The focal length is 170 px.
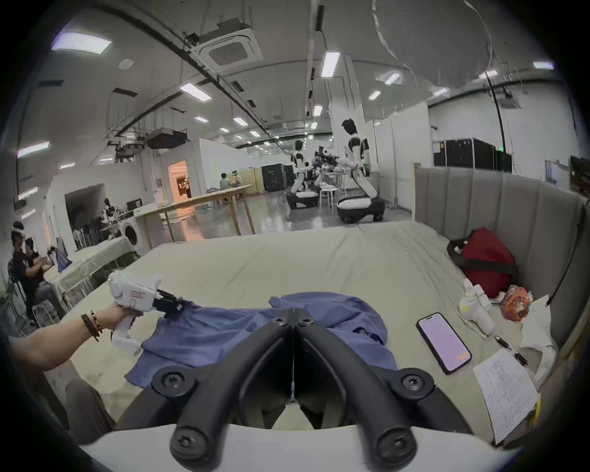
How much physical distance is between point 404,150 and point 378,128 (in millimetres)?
1101

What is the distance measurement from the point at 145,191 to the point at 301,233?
8277mm

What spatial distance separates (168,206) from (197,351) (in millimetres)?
2182

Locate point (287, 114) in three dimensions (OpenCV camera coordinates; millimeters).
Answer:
(-404, -6326, 7666)

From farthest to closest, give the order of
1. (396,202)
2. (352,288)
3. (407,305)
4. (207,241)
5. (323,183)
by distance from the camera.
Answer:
(323,183), (396,202), (207,241), (352,288), (407,305)

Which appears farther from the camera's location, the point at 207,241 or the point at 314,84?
the point at 314,84

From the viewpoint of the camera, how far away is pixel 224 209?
5982 millimetres

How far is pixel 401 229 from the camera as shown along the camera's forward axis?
0.863 meters

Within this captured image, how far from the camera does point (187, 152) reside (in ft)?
19.402

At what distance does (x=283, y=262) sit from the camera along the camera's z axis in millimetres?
714

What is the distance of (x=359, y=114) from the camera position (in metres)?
2.926

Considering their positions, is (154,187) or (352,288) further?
(154,187)

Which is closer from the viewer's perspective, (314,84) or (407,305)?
(407,305)

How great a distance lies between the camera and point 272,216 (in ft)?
12.308

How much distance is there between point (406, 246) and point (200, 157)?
24.977ft

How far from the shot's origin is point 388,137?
2.693 m

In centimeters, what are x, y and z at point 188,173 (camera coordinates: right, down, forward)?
(-455.2, -267.2, 626.3)

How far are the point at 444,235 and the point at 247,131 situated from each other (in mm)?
8828

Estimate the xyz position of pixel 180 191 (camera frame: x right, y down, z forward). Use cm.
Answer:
(-515.4, -202.4, 660.6)

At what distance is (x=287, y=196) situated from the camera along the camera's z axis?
383.9 centimetres

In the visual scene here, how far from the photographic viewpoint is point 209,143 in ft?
20.933

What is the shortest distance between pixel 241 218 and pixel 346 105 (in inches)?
195.30

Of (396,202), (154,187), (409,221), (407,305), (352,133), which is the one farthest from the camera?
(154,187)
